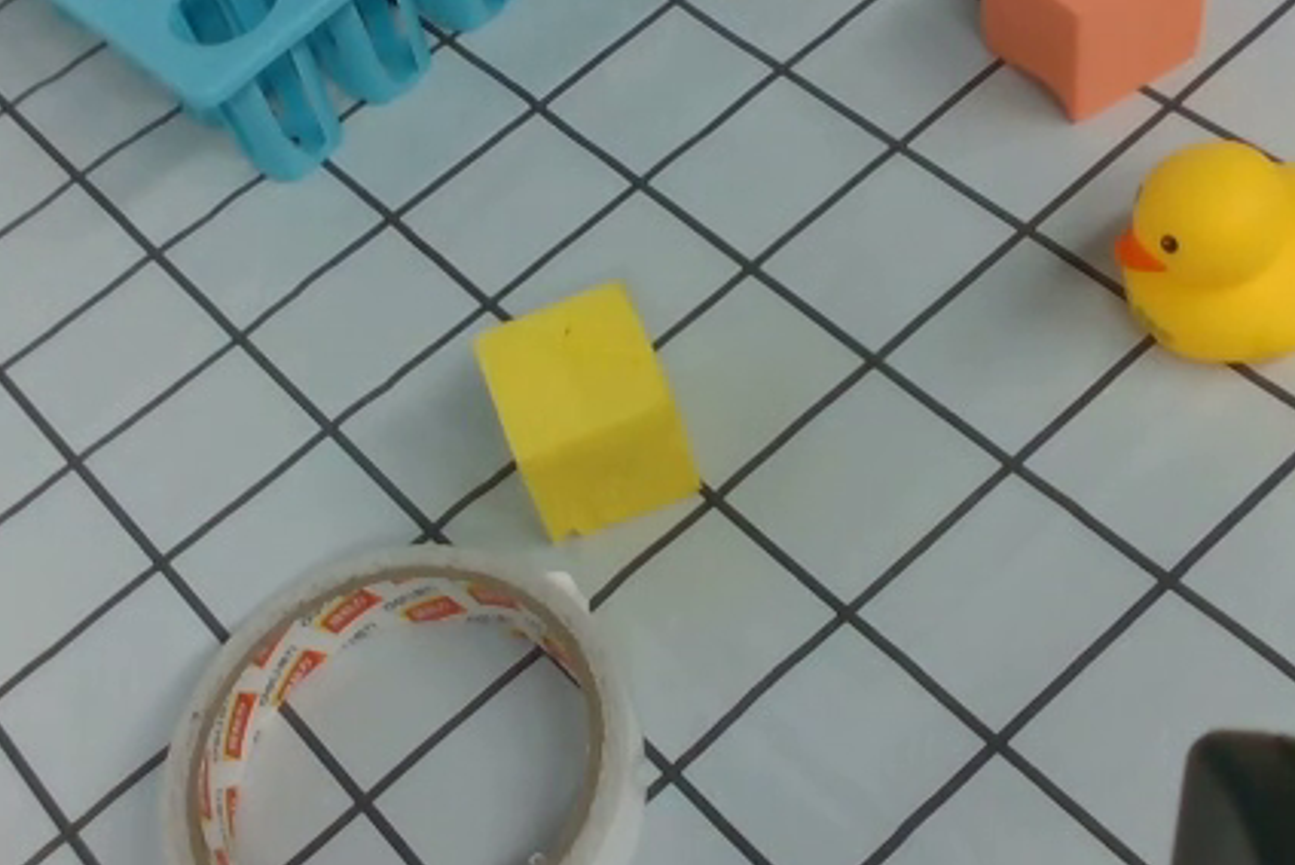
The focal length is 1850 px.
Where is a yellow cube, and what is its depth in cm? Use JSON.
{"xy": [584, 404], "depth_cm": 37.0}
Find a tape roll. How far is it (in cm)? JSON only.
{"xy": [340, 606], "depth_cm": 37.9}
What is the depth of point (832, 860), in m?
0.342
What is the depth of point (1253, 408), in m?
0.383
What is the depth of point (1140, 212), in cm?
37.4
